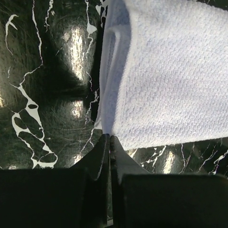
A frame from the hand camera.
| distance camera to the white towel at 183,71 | 16.9 centimeters |
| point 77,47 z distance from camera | 15.2 centimeters |
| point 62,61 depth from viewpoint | 15.4 centimeters |
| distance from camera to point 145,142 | 17.1 centimeters |
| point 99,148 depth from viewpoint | 10.8 centimeters |
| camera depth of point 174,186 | 3.2 centimeters |
